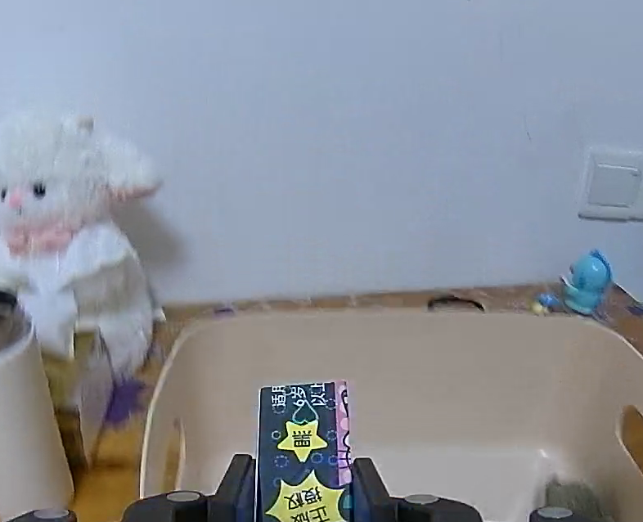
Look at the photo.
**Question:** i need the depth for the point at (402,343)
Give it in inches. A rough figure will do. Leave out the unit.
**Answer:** 16

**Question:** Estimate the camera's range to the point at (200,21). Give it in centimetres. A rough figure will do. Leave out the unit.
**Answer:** 52

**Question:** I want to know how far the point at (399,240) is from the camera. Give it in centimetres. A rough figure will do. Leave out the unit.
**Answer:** 66

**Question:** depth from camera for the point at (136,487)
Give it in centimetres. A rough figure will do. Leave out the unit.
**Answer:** 39

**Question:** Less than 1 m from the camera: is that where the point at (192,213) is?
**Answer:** Yes.

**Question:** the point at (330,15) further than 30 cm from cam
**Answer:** Yes.

